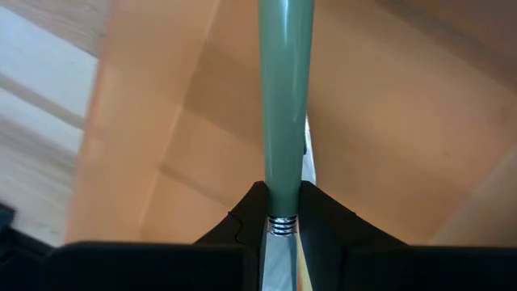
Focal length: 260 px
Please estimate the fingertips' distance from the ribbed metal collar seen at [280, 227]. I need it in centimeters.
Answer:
1.7 centimeters
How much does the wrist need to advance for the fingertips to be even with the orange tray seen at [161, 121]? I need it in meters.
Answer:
0.045 meters
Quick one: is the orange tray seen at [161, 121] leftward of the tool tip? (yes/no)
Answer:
yes
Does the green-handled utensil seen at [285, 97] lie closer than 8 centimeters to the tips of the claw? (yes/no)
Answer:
yes
